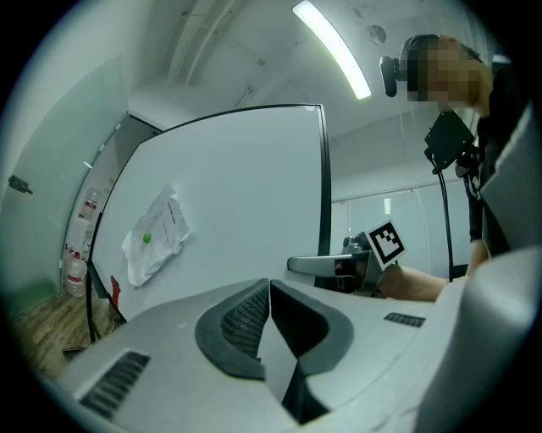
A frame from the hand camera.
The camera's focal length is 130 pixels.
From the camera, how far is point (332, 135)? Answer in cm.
around 228 cm
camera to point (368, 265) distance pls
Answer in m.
around 0.15 m
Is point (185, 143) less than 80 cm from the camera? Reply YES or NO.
YES
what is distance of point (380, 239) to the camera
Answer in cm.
around 16 cm
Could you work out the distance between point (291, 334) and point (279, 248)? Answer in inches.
around 6 in
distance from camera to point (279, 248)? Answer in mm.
around 211 mm
